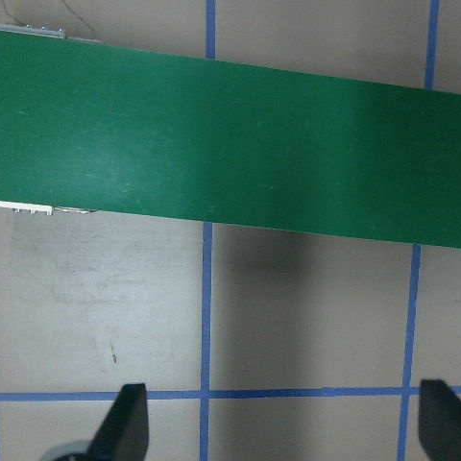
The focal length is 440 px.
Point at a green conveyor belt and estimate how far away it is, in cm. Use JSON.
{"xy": [83, 124], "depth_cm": 40.7}
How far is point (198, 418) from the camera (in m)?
0.52
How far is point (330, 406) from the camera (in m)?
0.53
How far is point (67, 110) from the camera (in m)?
0.40
